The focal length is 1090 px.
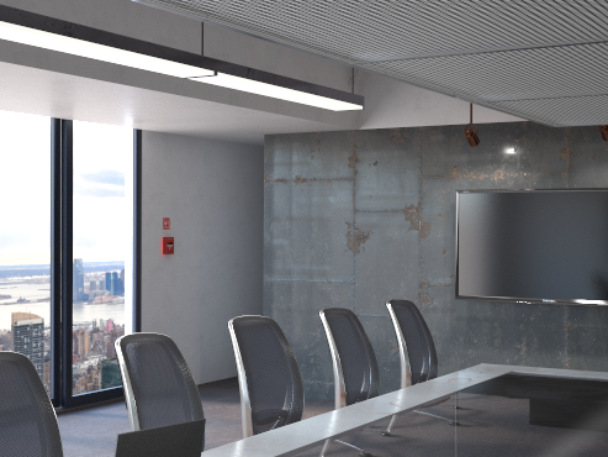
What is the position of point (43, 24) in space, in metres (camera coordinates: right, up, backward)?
(-1.14, 0.89, -4.70)

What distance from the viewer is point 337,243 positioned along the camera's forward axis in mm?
10401

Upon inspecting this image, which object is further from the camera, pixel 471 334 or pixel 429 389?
pixel 471 334

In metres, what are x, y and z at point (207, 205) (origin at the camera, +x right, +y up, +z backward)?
(-1.01, 0.24, -11.45)

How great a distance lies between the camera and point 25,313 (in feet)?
29.6

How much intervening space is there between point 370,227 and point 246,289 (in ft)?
7.87

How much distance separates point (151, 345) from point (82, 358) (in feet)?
17.3

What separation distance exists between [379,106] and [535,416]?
17.7 ft

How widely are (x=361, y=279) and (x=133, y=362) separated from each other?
603 cm

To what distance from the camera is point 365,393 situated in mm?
6227

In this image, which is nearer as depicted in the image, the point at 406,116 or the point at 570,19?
the point at 570,19

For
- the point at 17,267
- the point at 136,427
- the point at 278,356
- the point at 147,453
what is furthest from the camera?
the point at 17,267

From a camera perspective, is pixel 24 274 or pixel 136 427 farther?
pixel 24 274

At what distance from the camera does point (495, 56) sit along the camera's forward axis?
15.0 feet

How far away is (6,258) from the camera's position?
8812 millimetres

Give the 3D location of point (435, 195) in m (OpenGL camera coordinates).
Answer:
(1.16, 0.29, -9.98)

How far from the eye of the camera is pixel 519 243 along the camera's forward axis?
31.2ft

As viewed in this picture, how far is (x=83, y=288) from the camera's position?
9622mm

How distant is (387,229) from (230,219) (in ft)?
7.55

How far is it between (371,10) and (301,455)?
1696 millimetres

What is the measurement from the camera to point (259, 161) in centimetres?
1245

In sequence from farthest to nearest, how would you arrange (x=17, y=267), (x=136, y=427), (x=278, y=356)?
1. (x=17, y=267)
2. (x=278, y=356)
3. (x=136, y=427)

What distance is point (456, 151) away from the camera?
9.89 m
